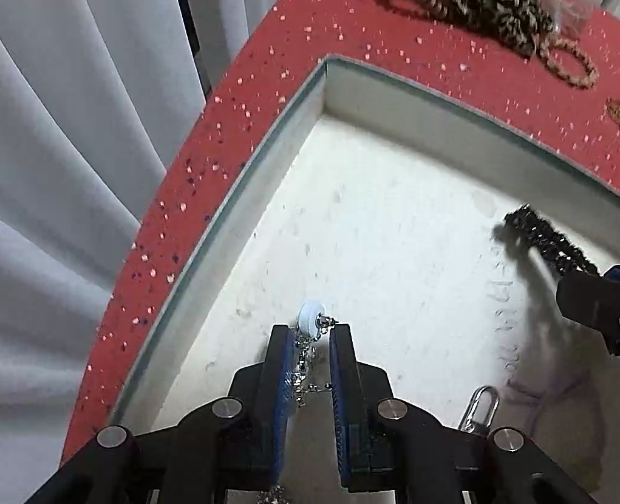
lens-to-spot at pixel (182, 244) distance: 15 cm
lens-to-spot at pixel (79, 150) distance: 29 cm
lens-to-spot at pixel (173, 185) distance: 16 cm
lens-to-spot at pixel (105, 271) distance: 41 cm
lens-to-spot at pixel (126, 144) distance: 35 cm
lens-to-spot at pixel (539, 304) distance: 14 cm
camera range to the spot at pixel (407, 72): 19 cm
the spot at pixel (105, 271) to the spot at pixel (407, 72) dist: 39 cm
